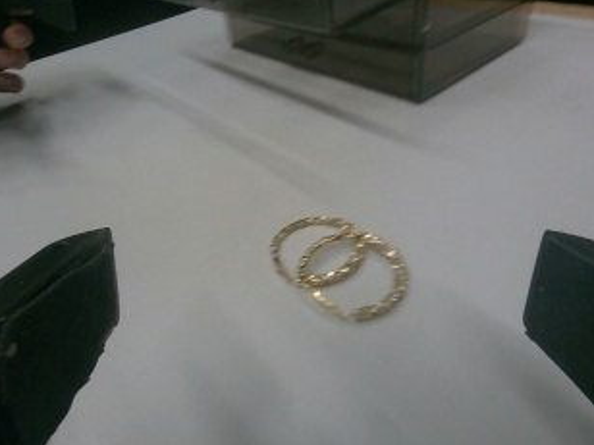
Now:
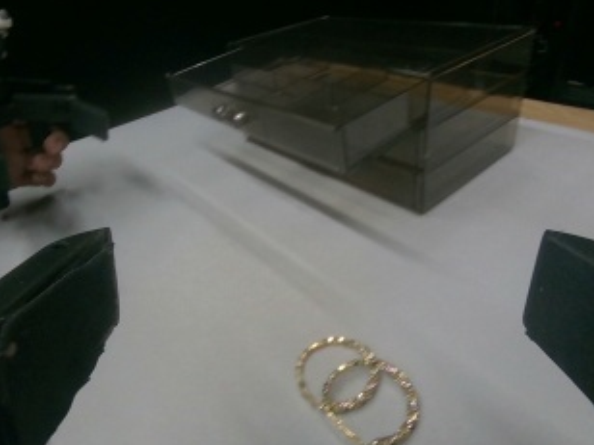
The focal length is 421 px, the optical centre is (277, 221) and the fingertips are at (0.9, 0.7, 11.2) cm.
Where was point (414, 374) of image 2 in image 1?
[403, 247]
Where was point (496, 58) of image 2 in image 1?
out of view
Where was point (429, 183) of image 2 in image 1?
[428, 65]
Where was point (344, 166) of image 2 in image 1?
[330, 27]
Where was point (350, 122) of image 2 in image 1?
out of view
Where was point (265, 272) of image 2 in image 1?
[243, 162]
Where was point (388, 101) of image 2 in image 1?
out of view
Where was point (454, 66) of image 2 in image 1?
out of view
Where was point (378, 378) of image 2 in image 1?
[363, 252]
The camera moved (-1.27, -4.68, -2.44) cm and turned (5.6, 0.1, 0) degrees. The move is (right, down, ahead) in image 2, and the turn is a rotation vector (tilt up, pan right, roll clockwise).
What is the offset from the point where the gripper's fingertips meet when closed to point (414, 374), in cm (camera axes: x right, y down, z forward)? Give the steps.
In image 1: (403, 247)
Lens distortion: small
With the camera's turn undone = (403, 247) rotated by (-5.6, -0.1, 0) degrees = (404, 289)
Shift in y = 289 - 374 = -85 px
Pixels from centre = 289 - 221 = 68 px
Depth = (focal length × move down - pixels from centre × move ahead) / shift = (421 × (-4.68) - 68 × (-2.44)) / (-85) = (-1970.28 - (-165.92)) / (-85) = -1804.36 / (-85) = 21.2 cm
Right of the camera = (x - centre x) × depth / focal length = (414 - 277) × 21.2 / 421 = 6.9 cm
Down from the camera = (y - centre y) × depth / focal length = (374 - 221) × 21.2 / 421 = 7.7 cm
From the fingertips = (right, down, depth) - fingertips = (6.9, 7.7, 21.2) - (0.9, 0.7, 11.2) = (6.0, 7.0, 10.0) cm
If I closed now, would that point be between the fingertips? no
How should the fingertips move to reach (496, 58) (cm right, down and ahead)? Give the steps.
In image 1: out of view, so can't triangulate
Depth ≈ 29.6 cm
Right of the camera ≈ 15.6 cm
Down from the camera ≈ -11.6 cm
From the fingertips = (right, down, depth) - fingertips = (15.6, -11.6, 29.6) - (0.9, 0.7, 11.2) = (14.7, -12.3, 18.4) cm
If I closed now, would that point be between the fingertips? no
